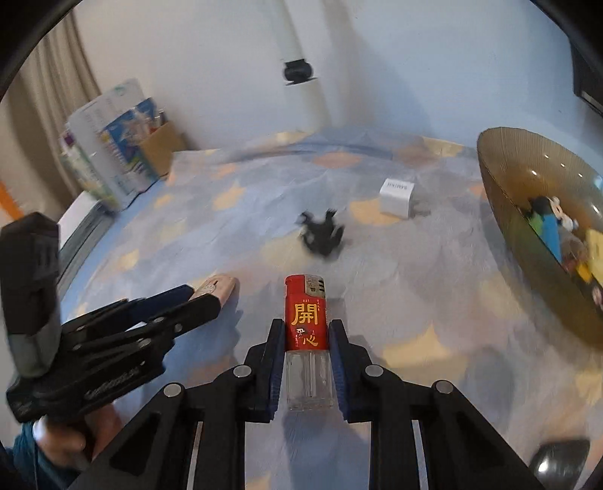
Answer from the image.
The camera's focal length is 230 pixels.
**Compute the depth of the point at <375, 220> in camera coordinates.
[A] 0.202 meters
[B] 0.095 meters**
A

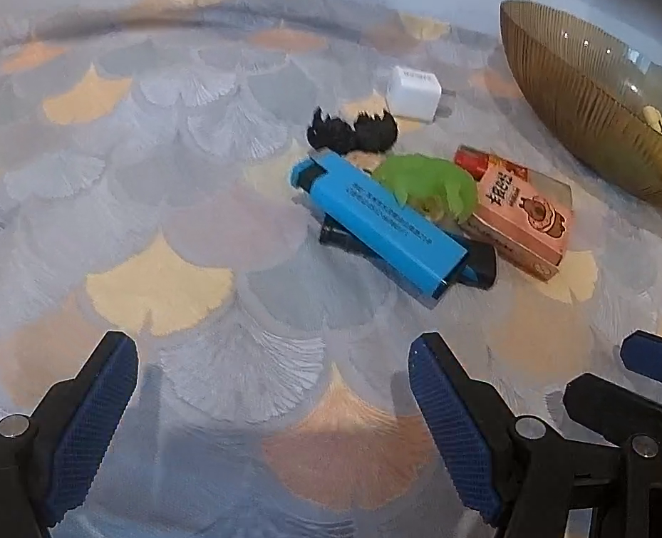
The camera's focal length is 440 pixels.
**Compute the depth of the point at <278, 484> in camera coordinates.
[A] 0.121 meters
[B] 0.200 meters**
A

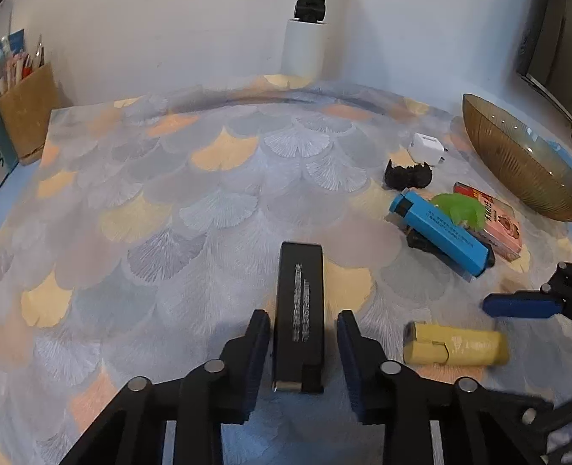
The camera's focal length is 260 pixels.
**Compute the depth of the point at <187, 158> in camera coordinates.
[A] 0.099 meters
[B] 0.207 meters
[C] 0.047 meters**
B

